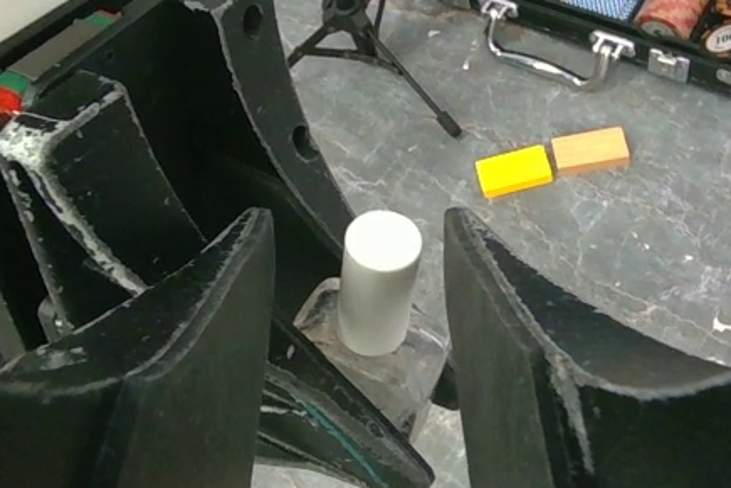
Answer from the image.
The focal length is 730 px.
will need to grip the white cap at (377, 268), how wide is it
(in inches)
0.6 in

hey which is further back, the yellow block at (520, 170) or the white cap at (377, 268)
the yellow block

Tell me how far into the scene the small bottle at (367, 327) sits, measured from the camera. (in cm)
15.3 cm

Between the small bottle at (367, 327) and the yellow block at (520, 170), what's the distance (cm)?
38.4 cm

